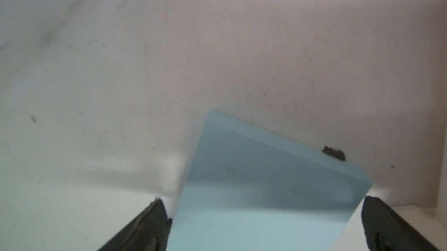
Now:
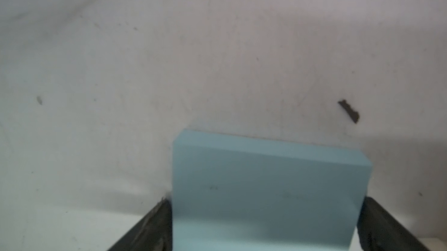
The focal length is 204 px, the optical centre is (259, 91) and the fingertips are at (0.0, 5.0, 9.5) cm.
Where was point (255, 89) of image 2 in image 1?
[221, 86]
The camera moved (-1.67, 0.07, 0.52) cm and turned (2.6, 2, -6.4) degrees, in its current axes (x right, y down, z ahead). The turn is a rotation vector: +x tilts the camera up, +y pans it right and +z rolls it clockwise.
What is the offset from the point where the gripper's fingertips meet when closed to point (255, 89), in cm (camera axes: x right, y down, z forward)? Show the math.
Same point in image 1: (221, 86)
Lens distortion: small
Without the rotation = (221, 86) rotated by (-2.6, -2, 6.4) degrees = (214, 91)
Parallax in x = 214 - 255 = -41 px
Pixels from centre = 214 - 259 = -45 px
Depth = (focal length * move right - pixels from centre * move ahead) / parallax = (204 * (-1.67) - (-45) * 0.52) / (-41) = (-340.68 - (-23.4)) / (-41) = -317.28 / (-41) = 7.7 cm
Right of the camera = (x - centre x) * depth / focal length = (255 - 259) * 7.7 / 204 = -0.2 cm
Down from the camera = (y - centre y) * depth / focal length = (89 - 91) * 7.7 / 204 = -0.1 cm
Offset = (right, down, depth) - fingertips = (-0.2, -0.1, 7.7) - (0.0, 5.0, 9.5) = (-0.2, -5.1, -1.8) cm
Would the fingertips close on that exact spot? no
